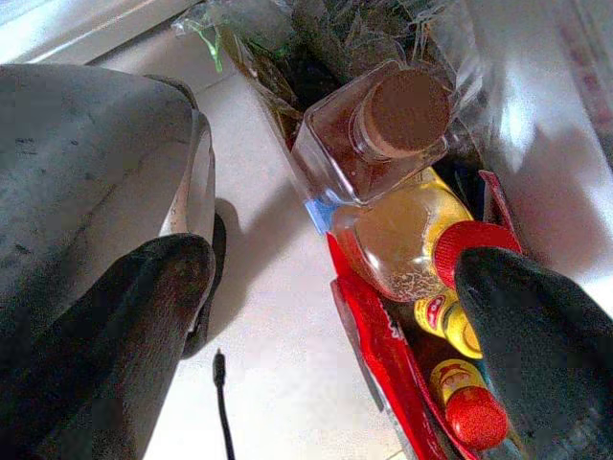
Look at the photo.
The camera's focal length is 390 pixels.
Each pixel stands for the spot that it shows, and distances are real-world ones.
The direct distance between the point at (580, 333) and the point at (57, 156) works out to twelve centimetres.
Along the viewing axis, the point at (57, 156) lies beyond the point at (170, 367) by two centimetres.
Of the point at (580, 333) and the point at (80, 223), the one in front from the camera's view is the point at (580, 333).
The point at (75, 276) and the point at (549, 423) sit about ten centimetres from each other.
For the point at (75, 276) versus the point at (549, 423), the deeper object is the point at (75, 276).
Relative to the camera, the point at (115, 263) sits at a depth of eight centimetres.
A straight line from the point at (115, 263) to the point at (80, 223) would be three centimetres long.
